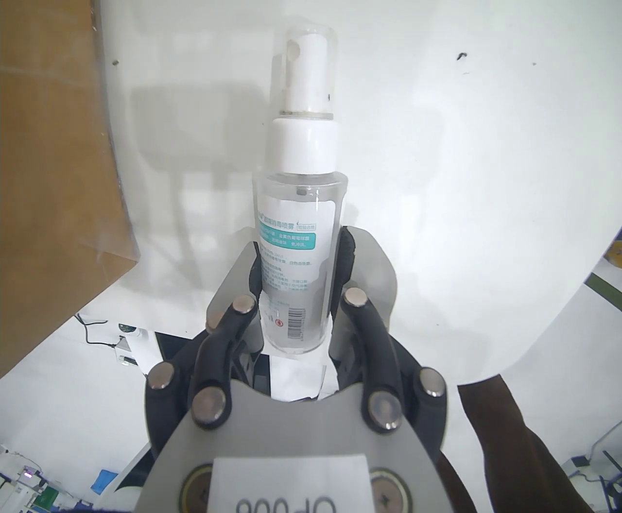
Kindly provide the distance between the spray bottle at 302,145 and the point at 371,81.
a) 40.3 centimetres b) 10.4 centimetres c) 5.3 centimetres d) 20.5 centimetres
c
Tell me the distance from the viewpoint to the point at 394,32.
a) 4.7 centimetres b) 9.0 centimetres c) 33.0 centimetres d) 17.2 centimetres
b
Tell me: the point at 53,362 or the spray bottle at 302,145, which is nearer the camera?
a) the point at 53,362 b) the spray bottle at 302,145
b
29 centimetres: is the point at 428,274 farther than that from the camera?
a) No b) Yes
a
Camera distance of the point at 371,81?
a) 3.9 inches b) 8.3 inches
a
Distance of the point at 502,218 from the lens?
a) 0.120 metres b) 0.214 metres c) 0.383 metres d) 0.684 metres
a
